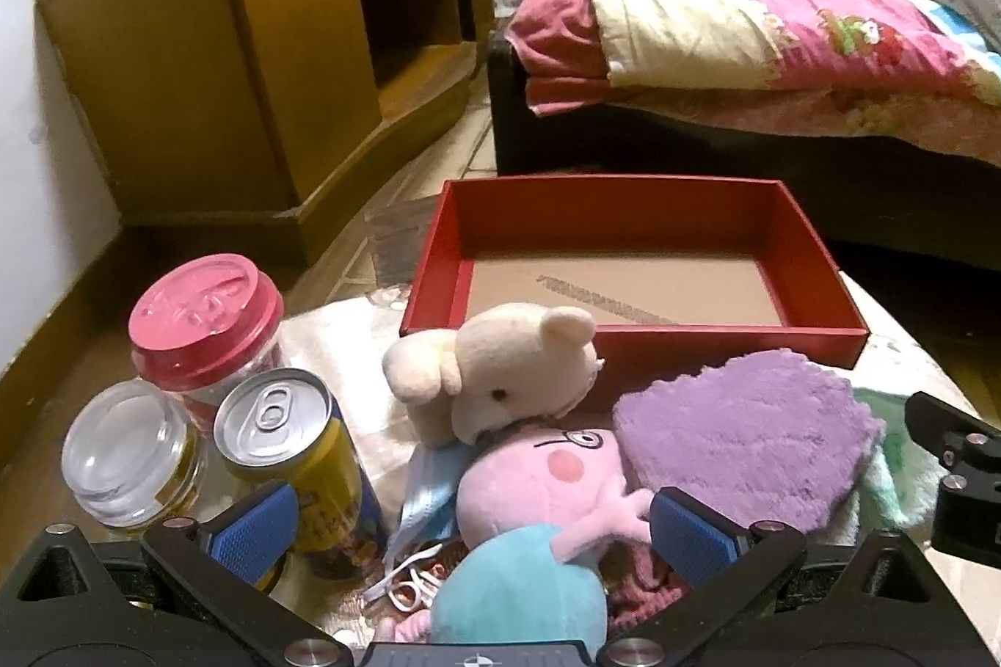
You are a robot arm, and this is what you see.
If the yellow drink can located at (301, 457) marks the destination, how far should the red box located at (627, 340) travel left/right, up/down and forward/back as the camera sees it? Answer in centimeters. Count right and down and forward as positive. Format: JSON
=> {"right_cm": -15.2, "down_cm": 4.9, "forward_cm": -9.2}
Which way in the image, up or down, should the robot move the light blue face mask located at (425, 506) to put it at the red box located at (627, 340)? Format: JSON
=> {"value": "up"}
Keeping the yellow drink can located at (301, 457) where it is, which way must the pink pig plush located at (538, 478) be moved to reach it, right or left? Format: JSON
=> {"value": "left"}
